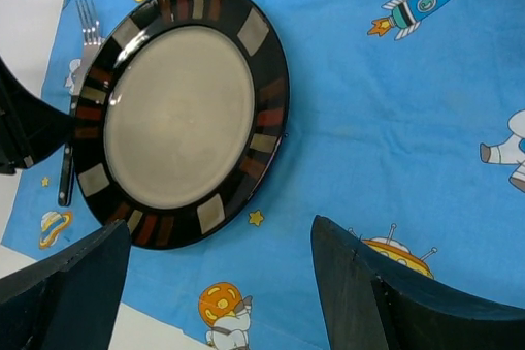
The side-to-side move that centers the gripper on the plate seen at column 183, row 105 is 3.7 cm to the left.
Distance from the claw tips to the fork is estimated at 40.0 cm.
Projected onto the approach axis, the distance from the fingertips to the plate comes to 18.8 cm.
